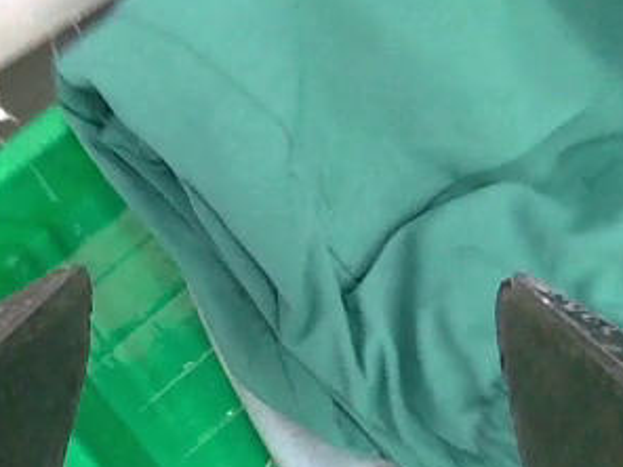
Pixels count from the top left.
Prompt: What depth would a depth sensor at the camera report for point (257, 91)? I need it in centimetres. Just the number.
Response: 23.9

Prompt: how far past point (520, 413) is point (417, 169), depth-wise
I need it in centimetres. Just the number.
Response: 13.0

Prompt: Can you see whether point (154, 369) or point (409, 371) is farther from the camera?
Response: point (154, 369)

Prompt: How far back from the lens is point (390, 438)? I need it in centimetres. Just the number.
Response: 25.7

Prompt: Can you tell how far point (230, 47) is from the camera? I need it in centimetres. Just the number.
Response: 24.1

